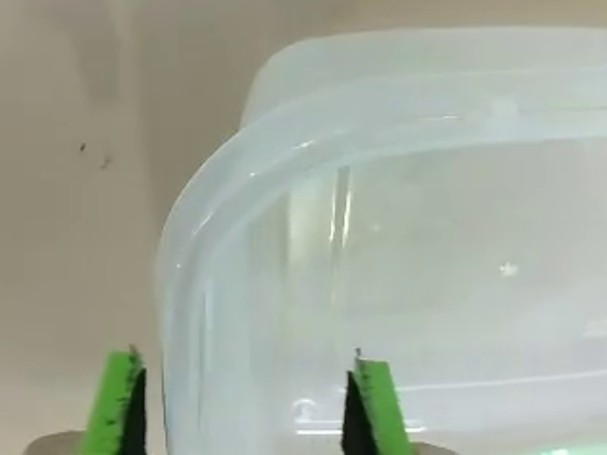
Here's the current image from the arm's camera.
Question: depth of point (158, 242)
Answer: 21.4 centimetres from the camera.

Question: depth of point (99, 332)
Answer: 23.3 centimetres from the camera.

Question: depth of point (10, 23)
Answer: 17.1 centimetres from the camera.

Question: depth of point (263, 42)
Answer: 18.4 centimetres from the camera.

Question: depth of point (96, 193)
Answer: 20.3 centimetres from the camera.

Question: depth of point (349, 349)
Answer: 24.6 centimetres from the camera.

